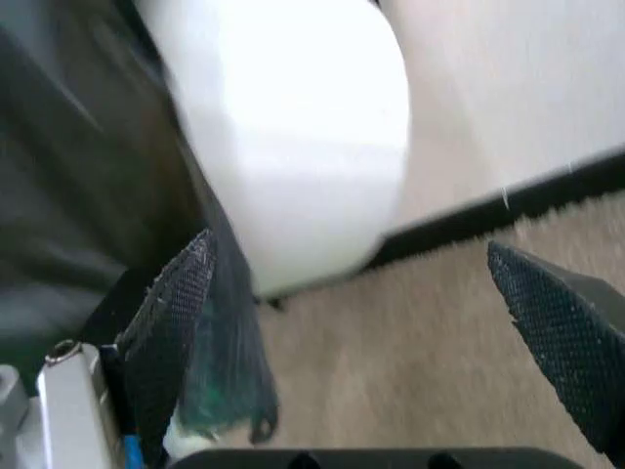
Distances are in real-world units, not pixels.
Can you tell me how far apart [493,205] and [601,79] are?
15.8 centimetres

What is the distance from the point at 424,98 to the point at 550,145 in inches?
6.56

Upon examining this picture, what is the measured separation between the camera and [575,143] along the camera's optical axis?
0.390 meters

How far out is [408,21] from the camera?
1.155ft

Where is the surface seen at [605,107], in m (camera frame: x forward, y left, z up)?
(0.361, -0.344, 0.111)

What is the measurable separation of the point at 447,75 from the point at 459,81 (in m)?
0.016

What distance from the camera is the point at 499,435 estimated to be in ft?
1.144

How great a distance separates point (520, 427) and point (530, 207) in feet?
0.748

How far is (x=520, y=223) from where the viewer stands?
452 mm

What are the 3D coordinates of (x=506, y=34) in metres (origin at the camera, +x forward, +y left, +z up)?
(0.340, -0.215, 0.164)

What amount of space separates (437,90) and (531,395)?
28.5 cm

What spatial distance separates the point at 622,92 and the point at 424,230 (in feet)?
0.844

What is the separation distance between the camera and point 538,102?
1.221 ft

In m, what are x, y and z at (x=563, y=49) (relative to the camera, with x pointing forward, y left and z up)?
(0.336, -0.275, 0.150)

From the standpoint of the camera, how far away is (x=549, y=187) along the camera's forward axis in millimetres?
425

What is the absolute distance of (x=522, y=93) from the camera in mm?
370

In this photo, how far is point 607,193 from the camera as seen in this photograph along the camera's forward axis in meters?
0.404

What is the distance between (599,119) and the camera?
1.210ft
